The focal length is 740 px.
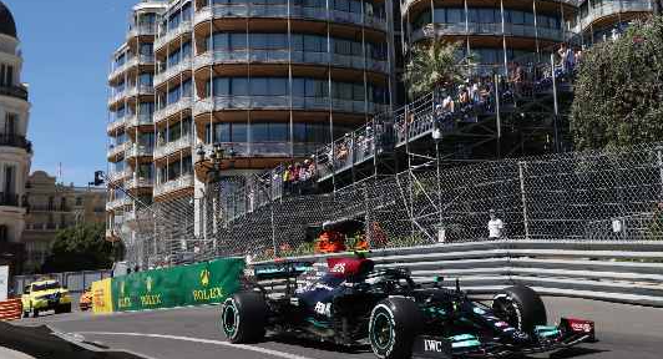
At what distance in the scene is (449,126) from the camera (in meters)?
27.6

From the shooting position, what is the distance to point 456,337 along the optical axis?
6.71 metres

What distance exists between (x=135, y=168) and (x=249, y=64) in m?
27.4

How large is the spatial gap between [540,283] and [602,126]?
27.3ft

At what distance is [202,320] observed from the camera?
14.3 metres

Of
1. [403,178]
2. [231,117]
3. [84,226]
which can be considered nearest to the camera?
[403,178]

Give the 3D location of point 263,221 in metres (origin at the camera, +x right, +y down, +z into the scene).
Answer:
(-2.04, 1.26, 22.45)

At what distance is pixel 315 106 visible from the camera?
47228 mm

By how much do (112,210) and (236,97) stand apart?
105ft

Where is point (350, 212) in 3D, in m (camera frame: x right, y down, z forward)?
(0.48, 0.82, 18.28)

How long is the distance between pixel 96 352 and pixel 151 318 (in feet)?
43.0

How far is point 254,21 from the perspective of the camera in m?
47.8

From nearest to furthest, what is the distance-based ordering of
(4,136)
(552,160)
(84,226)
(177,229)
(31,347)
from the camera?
1. (31,347)
2. (552,160)
3. (177,229)
4. (4,136)
5. (84,226)

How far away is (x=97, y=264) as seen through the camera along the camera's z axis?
75470 millimetres

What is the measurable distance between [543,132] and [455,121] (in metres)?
5.54

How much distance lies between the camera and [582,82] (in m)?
21.1

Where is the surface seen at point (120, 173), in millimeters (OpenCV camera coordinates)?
(-21049, -572, 75049)

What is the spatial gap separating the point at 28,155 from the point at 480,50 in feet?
117

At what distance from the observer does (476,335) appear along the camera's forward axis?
23.3ft

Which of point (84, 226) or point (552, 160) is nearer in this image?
point (552, 160)

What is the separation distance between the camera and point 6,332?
5634 mm

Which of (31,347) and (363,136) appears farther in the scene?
(363,136)

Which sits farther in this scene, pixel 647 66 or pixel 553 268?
pixel 647 66
